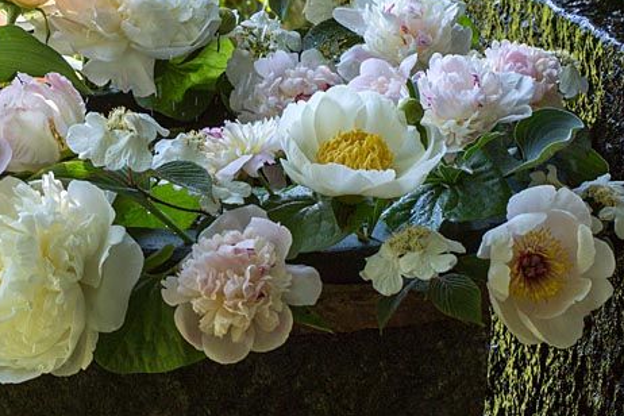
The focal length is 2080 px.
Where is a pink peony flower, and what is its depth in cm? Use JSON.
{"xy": [239, 287], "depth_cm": 146.3}
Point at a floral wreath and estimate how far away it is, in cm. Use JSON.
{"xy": [161, 150], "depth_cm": 158.1}
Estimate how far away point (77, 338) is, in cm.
148.3
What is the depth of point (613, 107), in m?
1.757
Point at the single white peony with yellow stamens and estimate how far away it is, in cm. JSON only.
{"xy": [355, 145], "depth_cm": 150.6}
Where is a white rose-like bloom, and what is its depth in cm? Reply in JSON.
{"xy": [37, 277], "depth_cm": 144.7}
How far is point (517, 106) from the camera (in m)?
1.609
